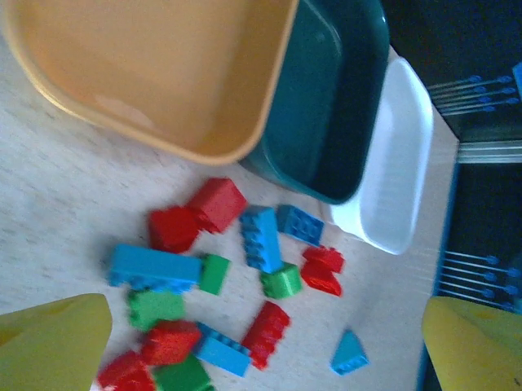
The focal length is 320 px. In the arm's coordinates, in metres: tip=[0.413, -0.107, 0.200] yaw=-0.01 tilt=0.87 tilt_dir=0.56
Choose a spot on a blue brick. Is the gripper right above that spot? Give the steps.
Blue brick: pixel (155, 270)
Going straight down, the gripper lands at: (85, 233)
Offset right in the image ≈ 0.034 m
Offset up in the image ≈ -0.026 m
Image right, in the arm's axes = (cos(yaw), sin(yaw)) = (cos(-0.01), sin(-0.01)) = (1.000, -0.010)
Image up, in the arm's axes = (-sin(yaw), cos(yaw)) = (0.010, 1.000)
Move = offset right × image right + offset up × image up = 0.034 × (1.000, -0.010) + (-0.026) × (0.010, 1.000) = (0.034, -0.026) m
Target = tip + move = (0.413, -0.107) + (0.034, -0.026) = (0.447, -0.133) m
Length of the move = √(0.034² + (-0.026)²) = 0.043 m
Lined up (within 0.02 m)? 0.043 ≥ 0.02, so no
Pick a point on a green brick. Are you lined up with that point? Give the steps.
Green brick: pixel (149, 305)
Going straight down, the gripper lands at: (85, 233)
Offset right in the image ≈ 0.041 m
Offset up in the image ≈ -0.061 m
Image right, in the arm's axes = (cos(yaw), sin(yaw)) = (cos(-0.01), sin(-0.01)) = (1.000, -0.010)
Image up, in the arm's axes = (-sin(yaw), cos(yaw)) = (0.010, 1.000)
Move = offset right × image right + offset up × image up = 0.041 × (1.000, -0.010) + (-0.061) × (0.010, 1.000) = (0.040, -0.061) m
Target = tip + move = (0.413, -0.107) + (0.040, -0.061) = (0.453, -0.168) m
Length of the move = √(0.040² + (-0.061)²) = 0.073 m
Lined up (within 0.02 m)? 0.073 ≥ 0.02, so no
